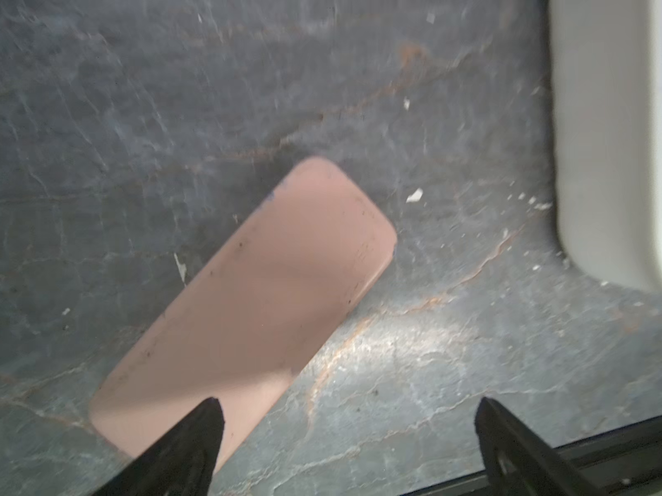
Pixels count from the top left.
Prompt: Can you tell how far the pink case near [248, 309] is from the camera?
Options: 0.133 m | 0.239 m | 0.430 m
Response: 0.133 m

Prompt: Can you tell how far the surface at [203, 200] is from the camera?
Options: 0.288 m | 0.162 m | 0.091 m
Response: 0.162 m

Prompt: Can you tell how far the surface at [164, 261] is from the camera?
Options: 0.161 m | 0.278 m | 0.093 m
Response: 0.161 m

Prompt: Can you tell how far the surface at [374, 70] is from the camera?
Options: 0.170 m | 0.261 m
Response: 0.170 m

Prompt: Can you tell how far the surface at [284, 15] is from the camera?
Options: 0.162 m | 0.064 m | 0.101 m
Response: 0.162 m

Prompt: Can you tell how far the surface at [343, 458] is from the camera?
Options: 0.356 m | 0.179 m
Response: 0.179 m

